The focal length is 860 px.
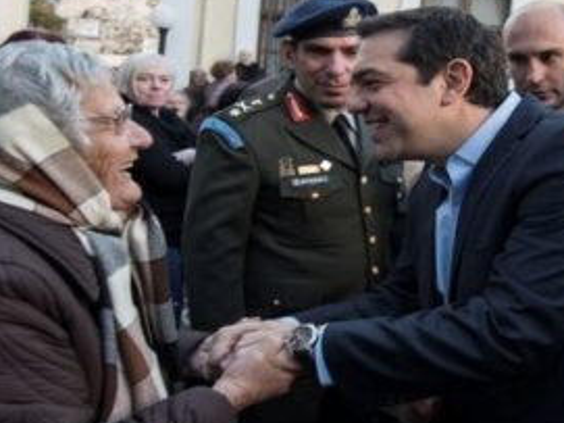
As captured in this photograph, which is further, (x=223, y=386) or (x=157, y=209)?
(x=157, y=209)

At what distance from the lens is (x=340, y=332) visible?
188 cm

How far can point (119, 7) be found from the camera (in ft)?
115

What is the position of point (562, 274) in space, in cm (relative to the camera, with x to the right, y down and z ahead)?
(57, 13, 171)

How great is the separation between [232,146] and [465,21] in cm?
107

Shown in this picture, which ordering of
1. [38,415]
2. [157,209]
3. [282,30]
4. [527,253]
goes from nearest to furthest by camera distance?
[38,415]
[527,253]
[282,30]
[157,209]

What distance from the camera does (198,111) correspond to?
8.46 meters

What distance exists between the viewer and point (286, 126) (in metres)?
2.93

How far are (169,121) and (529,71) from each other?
2.34 metres

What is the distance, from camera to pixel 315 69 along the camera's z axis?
3.00 meters

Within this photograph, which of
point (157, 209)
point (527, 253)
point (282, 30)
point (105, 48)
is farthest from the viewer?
point (105, 48)

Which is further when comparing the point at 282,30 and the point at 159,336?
the point at 282,30

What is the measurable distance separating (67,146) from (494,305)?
88 centimetres

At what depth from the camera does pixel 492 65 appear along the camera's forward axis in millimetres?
1984

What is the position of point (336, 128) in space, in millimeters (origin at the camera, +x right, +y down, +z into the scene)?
(195, -297, 3035)

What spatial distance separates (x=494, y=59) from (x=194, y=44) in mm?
10173

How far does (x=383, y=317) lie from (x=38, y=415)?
963 millimetres

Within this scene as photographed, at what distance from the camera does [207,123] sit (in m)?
2.95

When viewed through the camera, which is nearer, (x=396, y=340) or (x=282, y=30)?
(x=396, y=340)

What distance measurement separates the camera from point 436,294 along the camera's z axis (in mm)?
2150

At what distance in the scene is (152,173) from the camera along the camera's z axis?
4246mm

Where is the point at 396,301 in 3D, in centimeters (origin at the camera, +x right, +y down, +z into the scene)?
(31, 24, 234)

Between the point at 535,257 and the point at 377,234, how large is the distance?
1.36 m
